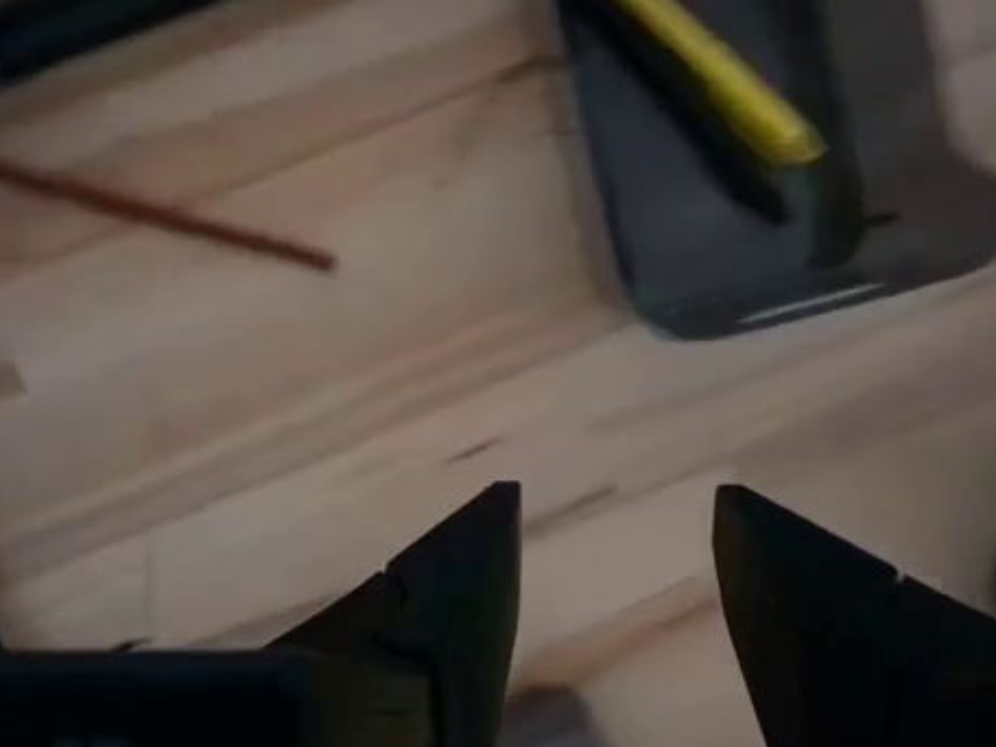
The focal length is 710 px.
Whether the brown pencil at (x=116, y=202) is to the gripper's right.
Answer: Nope
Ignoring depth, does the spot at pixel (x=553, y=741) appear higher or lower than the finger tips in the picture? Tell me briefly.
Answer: In the picture, the spot at pixel (x=553, y=741) appears lower than the finger tips.
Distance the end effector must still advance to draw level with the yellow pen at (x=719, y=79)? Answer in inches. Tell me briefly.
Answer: 8.5 in.
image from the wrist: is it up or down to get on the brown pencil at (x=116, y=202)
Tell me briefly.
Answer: Looks like up.
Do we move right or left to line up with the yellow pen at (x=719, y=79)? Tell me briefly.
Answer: From what I can see, right.
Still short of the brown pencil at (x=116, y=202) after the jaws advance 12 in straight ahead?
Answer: Nope
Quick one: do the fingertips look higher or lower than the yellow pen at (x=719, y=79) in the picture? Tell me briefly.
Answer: The fingertips are lower in the picture.
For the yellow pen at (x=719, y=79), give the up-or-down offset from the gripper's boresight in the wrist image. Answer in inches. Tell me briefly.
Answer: Around 3.1 in up, I think.
